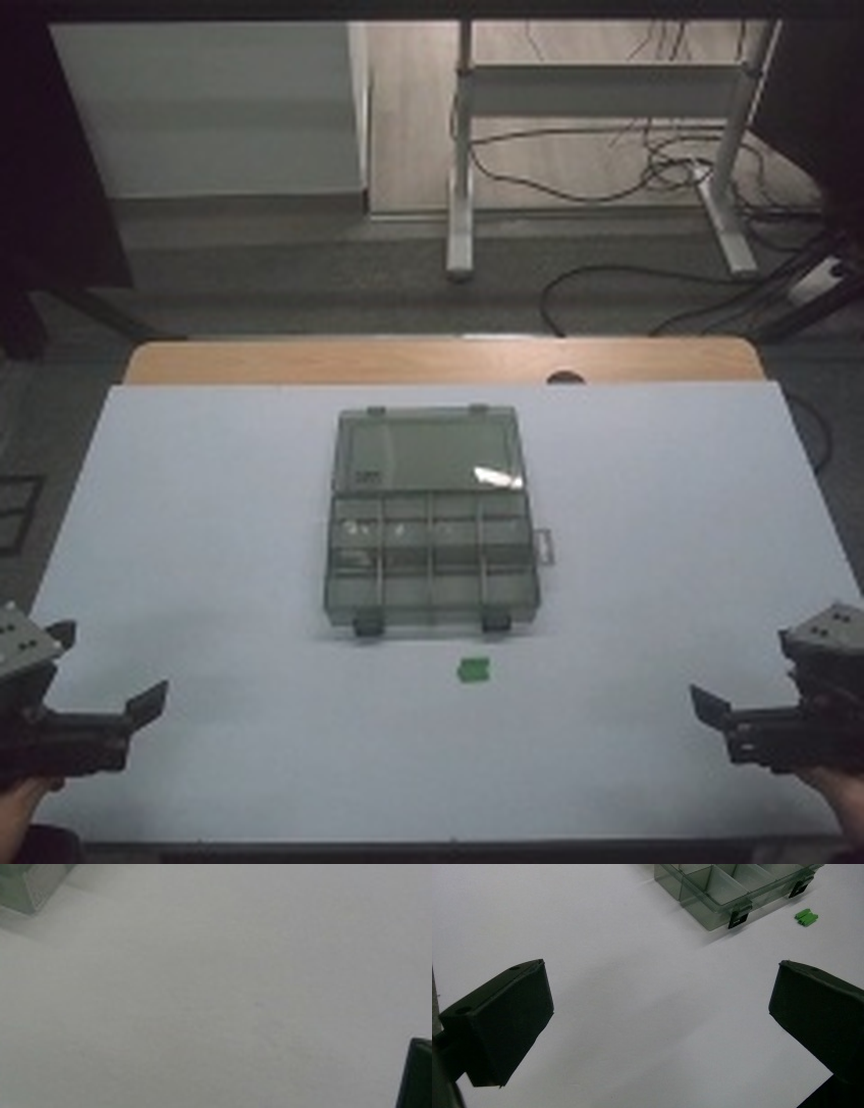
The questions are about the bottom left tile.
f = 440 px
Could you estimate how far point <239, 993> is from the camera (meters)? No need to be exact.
0.23 meters
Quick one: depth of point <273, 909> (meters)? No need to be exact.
0.27 meters
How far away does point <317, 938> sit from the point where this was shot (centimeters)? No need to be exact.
25 centimeters
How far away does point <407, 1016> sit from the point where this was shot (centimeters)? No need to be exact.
23 centimeters
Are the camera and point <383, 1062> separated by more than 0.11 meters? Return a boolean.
true
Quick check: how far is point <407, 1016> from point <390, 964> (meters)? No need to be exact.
0.03 meters
